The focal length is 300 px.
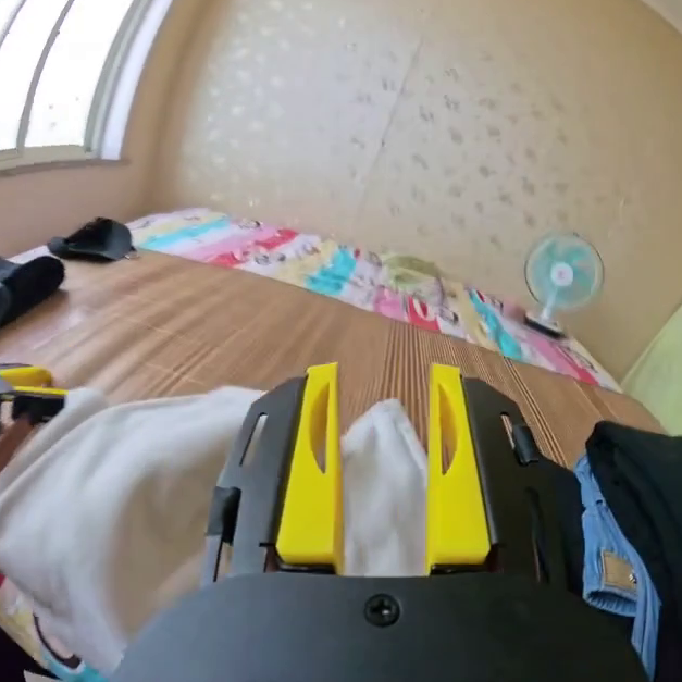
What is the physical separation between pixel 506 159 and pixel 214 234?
169.4 cm

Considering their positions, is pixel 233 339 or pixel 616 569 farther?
pixel 233 339

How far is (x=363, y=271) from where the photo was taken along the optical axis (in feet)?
5.006

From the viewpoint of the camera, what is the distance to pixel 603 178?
1.339 metres

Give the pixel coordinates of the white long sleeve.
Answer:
(131, 483)

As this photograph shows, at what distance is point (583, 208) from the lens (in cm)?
145.8

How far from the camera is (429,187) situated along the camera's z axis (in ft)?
5.449

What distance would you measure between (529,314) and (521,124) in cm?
118.7

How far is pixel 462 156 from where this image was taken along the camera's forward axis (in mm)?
1544

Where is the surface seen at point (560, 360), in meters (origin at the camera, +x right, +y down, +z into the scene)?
(1.002, 0.067, 1.162)

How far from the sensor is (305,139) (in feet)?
5.497

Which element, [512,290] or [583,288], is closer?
[583,288]

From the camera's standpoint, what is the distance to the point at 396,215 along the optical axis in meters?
1.763

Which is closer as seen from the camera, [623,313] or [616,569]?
[616,569]

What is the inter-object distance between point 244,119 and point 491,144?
1527 millimetres

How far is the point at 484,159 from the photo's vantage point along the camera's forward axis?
1520mm

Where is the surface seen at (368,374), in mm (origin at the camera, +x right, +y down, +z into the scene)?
(61, 76, 688)

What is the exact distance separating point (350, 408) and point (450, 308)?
0.992 metres
